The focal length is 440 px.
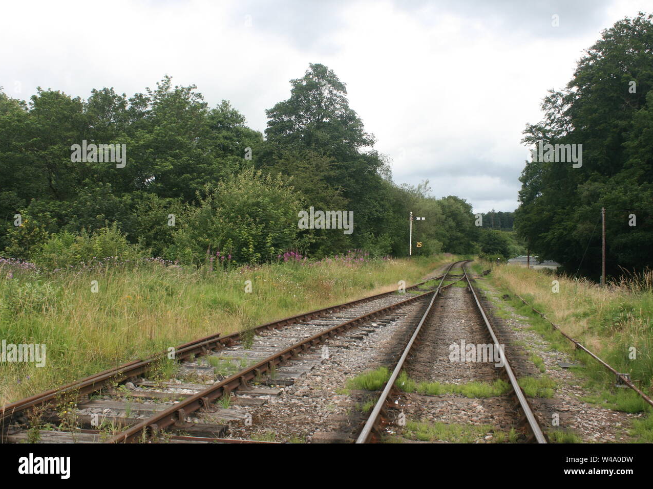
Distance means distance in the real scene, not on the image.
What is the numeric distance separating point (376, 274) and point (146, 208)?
1581 centimetres

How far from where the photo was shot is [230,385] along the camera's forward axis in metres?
5.50

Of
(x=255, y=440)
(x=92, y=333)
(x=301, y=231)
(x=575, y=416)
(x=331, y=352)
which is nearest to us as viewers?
(x=255, y=440)

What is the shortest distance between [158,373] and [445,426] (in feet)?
12.6

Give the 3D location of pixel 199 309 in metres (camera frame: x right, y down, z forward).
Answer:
(-2.85, 1.46, 9.76)

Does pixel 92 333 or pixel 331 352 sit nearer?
pixel 92 333

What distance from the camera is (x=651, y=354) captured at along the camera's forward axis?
21.3 ft

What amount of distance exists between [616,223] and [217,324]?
1016 inches

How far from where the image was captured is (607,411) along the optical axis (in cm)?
534

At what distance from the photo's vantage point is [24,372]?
5.35 meters

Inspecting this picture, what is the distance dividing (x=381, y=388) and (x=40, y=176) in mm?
32039

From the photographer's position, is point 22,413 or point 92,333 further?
point 92,333

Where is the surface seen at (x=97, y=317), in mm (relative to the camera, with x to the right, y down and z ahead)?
(-3766, 1197, 7142)

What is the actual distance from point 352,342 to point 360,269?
45.5 feet

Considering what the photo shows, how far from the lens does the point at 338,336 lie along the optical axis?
31.6 ft

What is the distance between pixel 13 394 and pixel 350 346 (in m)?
5.65

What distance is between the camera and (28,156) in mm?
29184

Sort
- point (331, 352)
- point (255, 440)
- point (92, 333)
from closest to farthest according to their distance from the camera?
point (255, 440)
point (92, 333)
point (331, 352)

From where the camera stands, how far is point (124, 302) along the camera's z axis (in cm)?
824

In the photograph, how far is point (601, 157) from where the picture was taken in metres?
30.2

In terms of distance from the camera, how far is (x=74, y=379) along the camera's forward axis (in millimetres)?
5276

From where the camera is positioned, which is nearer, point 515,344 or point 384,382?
point 384,382

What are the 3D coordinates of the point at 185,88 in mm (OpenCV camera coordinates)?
(-12349, -13679, 38165)
